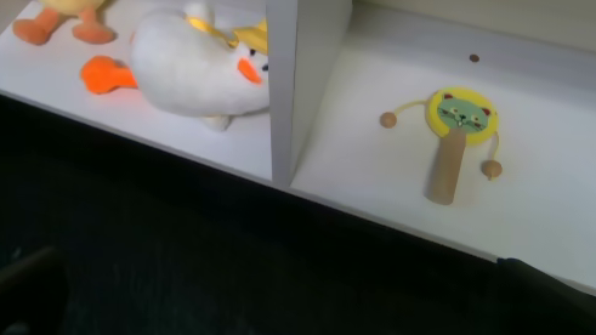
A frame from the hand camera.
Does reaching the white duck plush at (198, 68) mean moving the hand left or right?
left
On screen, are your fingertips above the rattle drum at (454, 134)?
no
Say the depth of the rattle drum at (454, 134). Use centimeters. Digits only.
29.7
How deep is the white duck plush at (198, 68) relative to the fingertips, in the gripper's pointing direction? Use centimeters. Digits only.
18.7
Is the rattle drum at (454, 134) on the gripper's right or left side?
right
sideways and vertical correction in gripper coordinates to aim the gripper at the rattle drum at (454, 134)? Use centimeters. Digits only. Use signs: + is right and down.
[14.4, 6.5]
